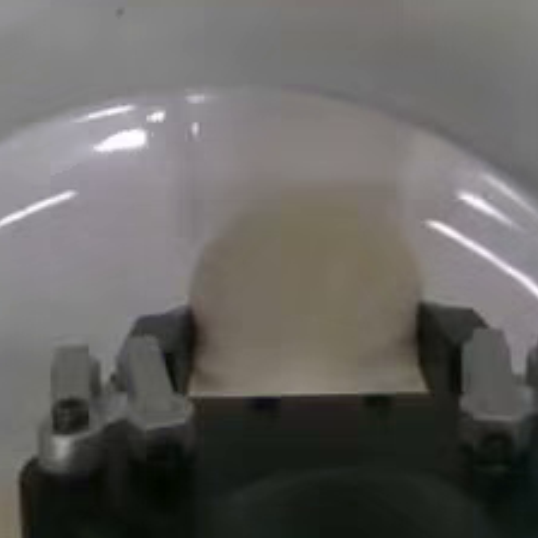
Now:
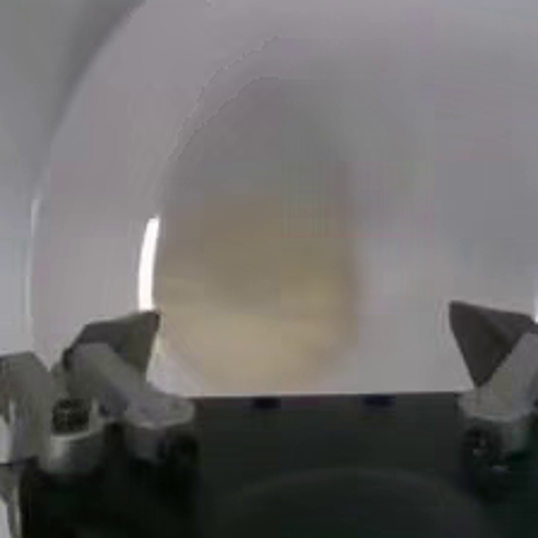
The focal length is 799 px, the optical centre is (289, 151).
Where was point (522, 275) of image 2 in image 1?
hidden
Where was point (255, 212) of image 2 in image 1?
[7, 488]
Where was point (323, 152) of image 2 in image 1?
hidden
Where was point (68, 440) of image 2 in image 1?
on the gripper
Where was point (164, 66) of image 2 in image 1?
out of view
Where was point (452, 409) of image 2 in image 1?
on the gripper
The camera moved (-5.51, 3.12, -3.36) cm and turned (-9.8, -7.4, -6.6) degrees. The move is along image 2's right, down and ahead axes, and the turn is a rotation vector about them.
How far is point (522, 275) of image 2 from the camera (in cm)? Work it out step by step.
Match in image 1: hidden, so can't triangulate
Depth: about 32.4 cm
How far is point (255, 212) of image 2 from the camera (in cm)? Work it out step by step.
Match in image 1: (7, 488)
Lens distortion: small
Corrected for the turn = (7, 488) rotated by (9.8, 7.4, 6.6) degrees = (104, 302)
Disparity in x = 104 - 255 = -151 px
Pixels from centre = 104 - 289 = -185 px
Depth = (focal length * move right - pixels from centre * move ahead) / disparity = (799 * (-5.51) - (-185) * (-3.36)) / (-151) = (-4402.49 - 621.6) / (-151) = -5024.09 / (-151) = 33.3 cm
